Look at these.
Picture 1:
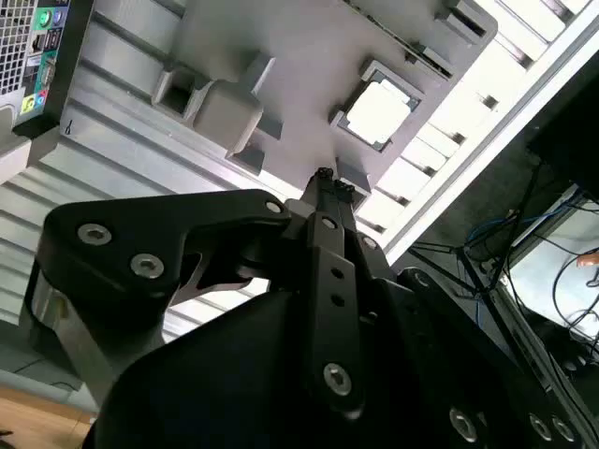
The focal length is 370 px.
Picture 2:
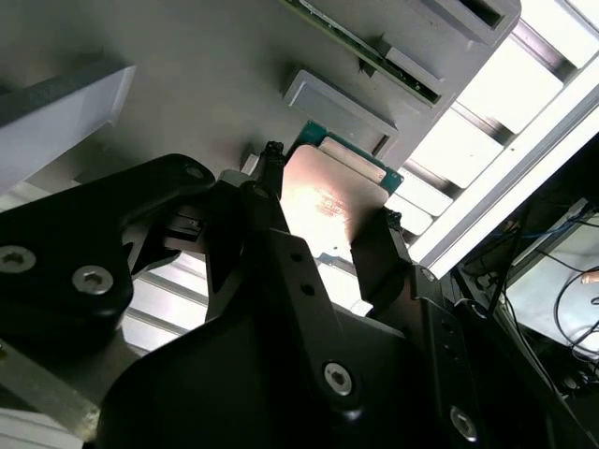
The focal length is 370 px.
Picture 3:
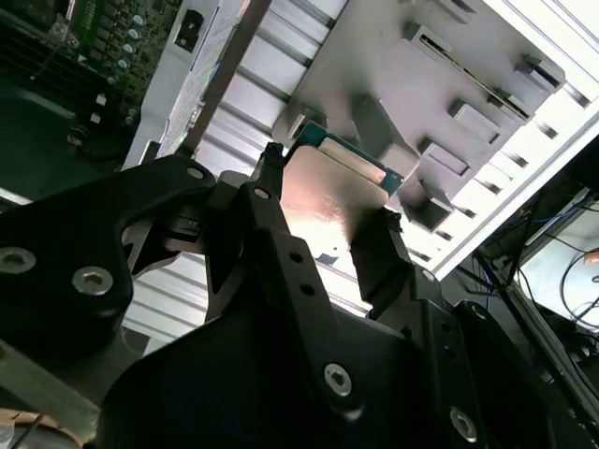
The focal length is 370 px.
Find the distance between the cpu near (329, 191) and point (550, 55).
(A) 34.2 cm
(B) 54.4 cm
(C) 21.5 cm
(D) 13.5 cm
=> (A)
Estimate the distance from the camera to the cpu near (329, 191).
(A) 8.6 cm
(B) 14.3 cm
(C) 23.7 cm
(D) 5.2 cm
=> (B)
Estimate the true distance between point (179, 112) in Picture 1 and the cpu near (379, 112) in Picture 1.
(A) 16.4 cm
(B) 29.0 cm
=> (A)
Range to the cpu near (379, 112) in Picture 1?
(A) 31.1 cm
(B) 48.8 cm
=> (A)
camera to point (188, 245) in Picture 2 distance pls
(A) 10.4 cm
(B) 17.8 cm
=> (A)
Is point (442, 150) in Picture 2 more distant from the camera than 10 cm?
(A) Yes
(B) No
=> (A)
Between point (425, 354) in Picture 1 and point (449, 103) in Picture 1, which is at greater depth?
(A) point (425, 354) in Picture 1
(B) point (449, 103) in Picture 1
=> (B)
